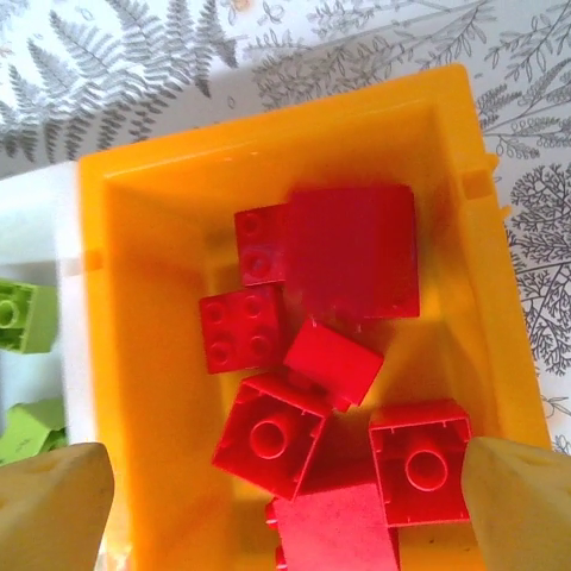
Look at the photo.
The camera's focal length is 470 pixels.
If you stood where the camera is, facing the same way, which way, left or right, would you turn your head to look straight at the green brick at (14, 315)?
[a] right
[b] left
b
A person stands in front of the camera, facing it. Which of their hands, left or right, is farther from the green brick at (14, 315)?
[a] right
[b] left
b
